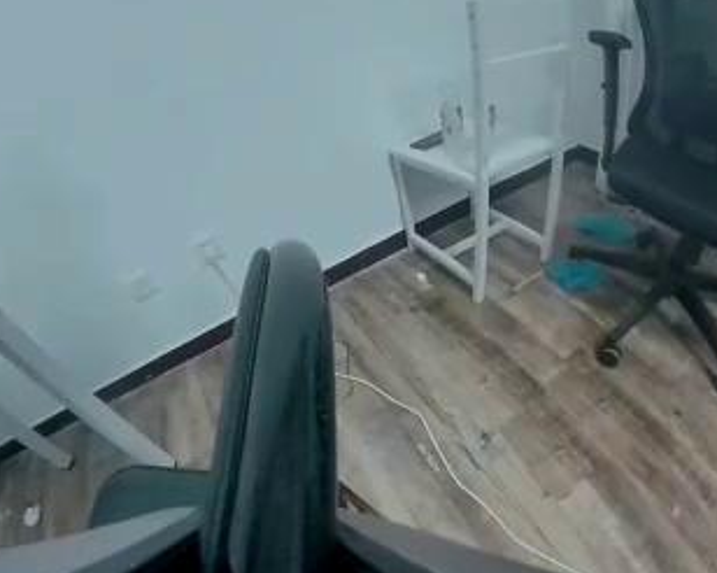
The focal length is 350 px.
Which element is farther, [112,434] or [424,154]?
[424,154]

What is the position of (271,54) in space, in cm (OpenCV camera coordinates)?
(-21.3, -66.6, 90.7)

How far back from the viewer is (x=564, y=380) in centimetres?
97.7

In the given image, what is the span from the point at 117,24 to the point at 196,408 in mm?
1185

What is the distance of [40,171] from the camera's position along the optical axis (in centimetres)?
69.6

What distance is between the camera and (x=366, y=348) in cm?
117.2

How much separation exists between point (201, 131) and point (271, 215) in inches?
14.01

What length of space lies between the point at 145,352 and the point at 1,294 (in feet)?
1.83

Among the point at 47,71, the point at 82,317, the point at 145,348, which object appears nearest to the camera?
the point at 47,71

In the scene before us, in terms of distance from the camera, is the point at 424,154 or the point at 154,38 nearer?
the point at 154,38

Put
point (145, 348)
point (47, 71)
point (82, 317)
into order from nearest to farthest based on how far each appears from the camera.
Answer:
1. point (47, 71)
2. point (82, 317)
3. point (145, 348)

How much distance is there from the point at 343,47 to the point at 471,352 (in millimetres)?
1000

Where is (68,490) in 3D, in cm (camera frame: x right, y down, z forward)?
(-100.8, 72.9, 84.7)

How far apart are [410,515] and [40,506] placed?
4.304 ft

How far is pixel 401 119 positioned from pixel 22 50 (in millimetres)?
1162

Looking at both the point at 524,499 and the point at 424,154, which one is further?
the point at 424,154

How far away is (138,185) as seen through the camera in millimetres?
874

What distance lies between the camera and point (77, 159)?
0.75m

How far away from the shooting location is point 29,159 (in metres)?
0.67

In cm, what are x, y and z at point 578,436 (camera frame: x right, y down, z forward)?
(59.5, 36.7, 84.9)

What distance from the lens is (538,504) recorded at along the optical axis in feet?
2.43

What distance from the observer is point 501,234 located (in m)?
1.51

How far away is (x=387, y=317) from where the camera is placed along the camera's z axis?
4.123 ft
